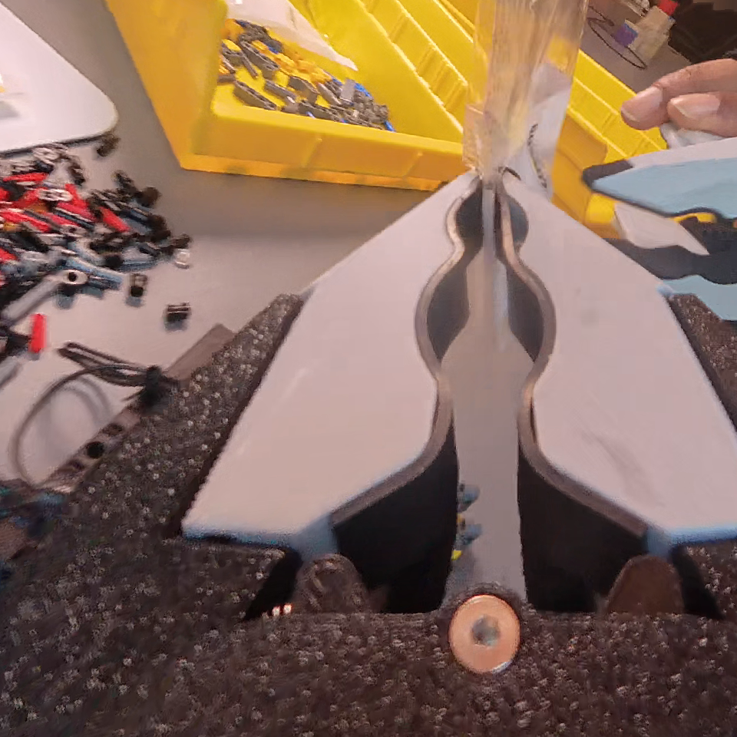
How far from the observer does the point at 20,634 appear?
7.0 centimetres

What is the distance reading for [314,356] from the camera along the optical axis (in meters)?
0.09

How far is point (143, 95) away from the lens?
37.7 centimetres

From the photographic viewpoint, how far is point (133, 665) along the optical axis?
0.214 ft

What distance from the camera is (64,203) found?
29.9cm

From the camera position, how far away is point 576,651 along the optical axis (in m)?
0.05

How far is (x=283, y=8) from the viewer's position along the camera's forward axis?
0.46 metres

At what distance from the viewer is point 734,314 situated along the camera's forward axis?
20.7 cm

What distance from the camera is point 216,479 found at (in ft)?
0.26
